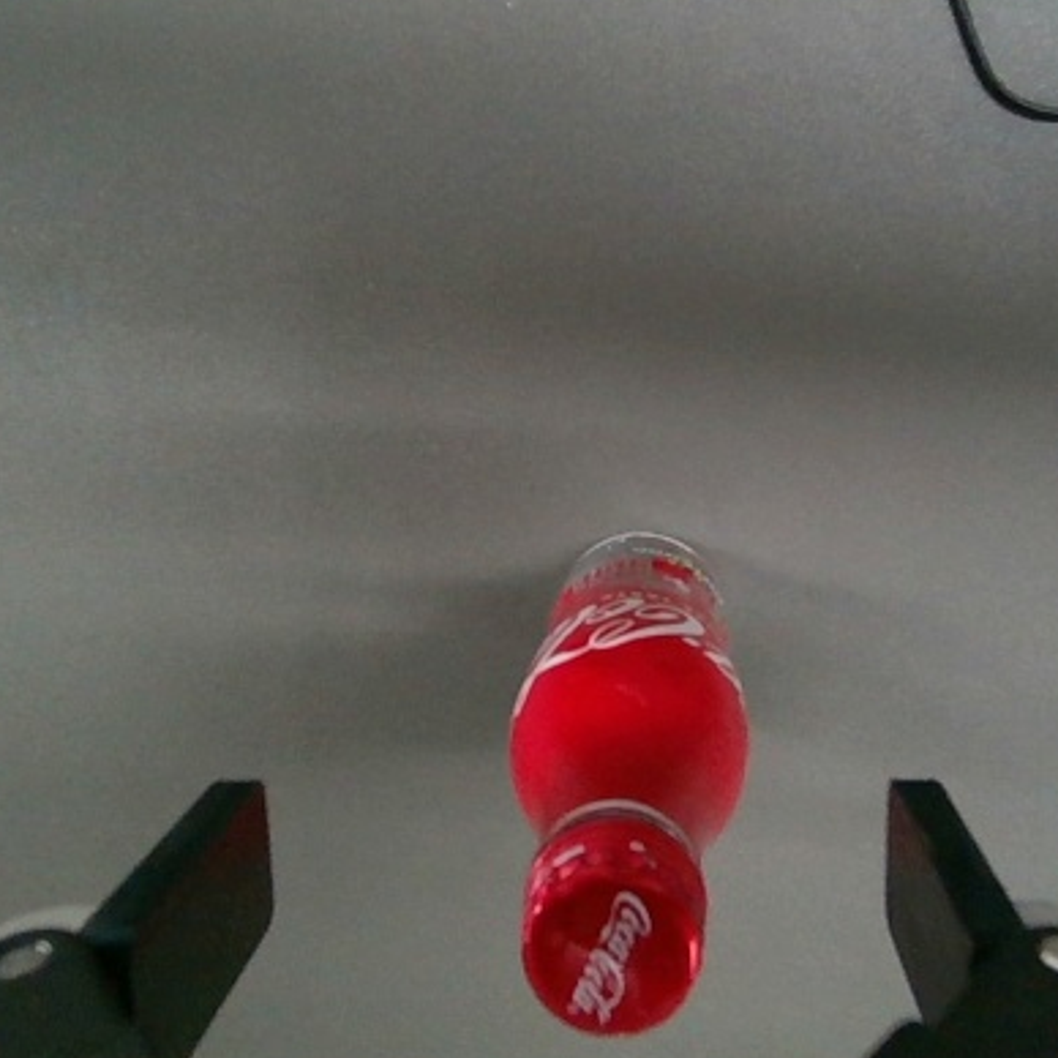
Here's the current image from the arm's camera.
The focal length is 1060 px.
[request] Looking at this photo, is the red cap or the bottle farther from where the picture was taken?
[reply] the bottle
[request] What width must the gripper clear to close on the red cap?
[reply] 2.5 cm
[request] For the log: distance between the red cap located at [614, 887] and the bottle located at [628, 726]?
[reply] 4.7 cm
